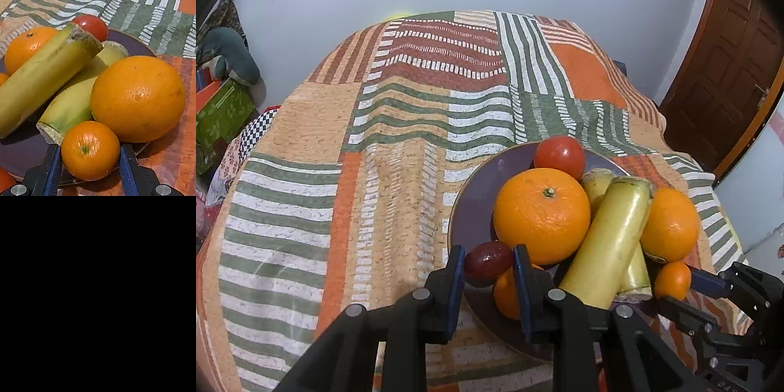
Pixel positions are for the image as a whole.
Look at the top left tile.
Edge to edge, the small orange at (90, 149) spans 1.4 inches.
